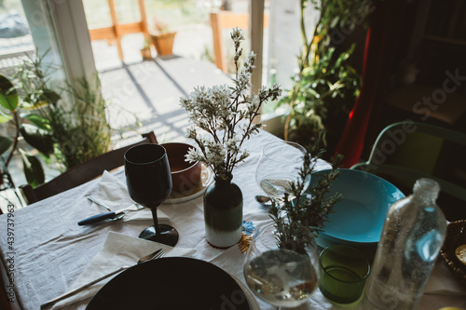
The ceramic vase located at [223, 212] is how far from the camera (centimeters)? About 76 cm.
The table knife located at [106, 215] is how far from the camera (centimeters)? About 86 cm.
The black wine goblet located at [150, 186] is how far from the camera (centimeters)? About 74 cm.
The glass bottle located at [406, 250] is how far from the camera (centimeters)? About 62 cm.
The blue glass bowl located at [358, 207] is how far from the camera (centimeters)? About 88 cm.
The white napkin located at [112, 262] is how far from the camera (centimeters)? About 77 cm.
